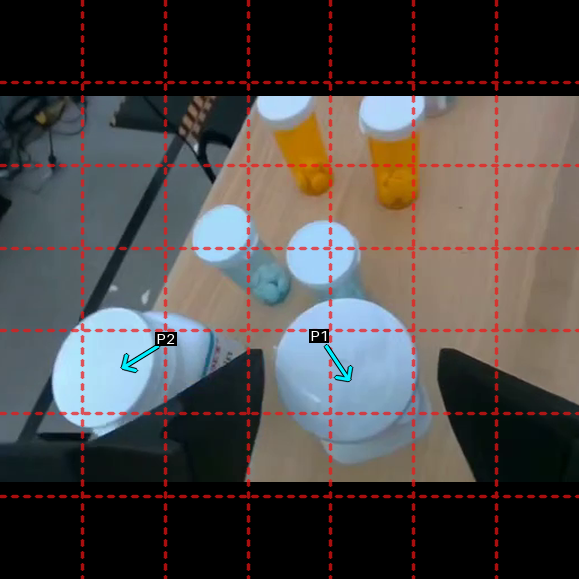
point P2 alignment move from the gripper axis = Left by 7.0 centimetres / down by 0.2 centimetres.
